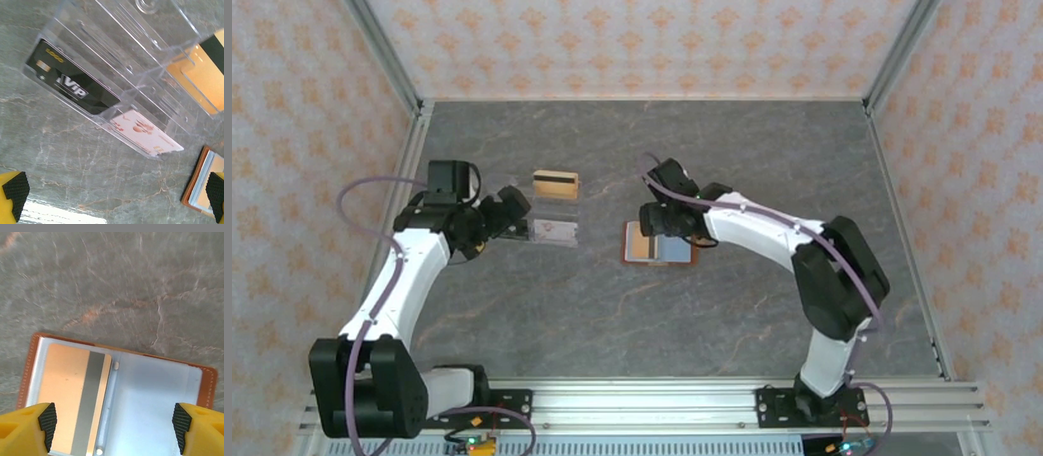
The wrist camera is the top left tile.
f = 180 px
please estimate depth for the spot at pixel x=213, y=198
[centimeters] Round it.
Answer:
about 9 centimeters
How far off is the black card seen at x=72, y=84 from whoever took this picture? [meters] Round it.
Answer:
about 0.18 meters
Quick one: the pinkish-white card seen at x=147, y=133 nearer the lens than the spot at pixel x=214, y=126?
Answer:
yep
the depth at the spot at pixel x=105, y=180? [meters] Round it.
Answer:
about 0.23 meters
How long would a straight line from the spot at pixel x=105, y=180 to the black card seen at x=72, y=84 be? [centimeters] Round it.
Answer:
about 13 centimeters
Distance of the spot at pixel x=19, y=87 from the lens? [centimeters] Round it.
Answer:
about 19 centimeters
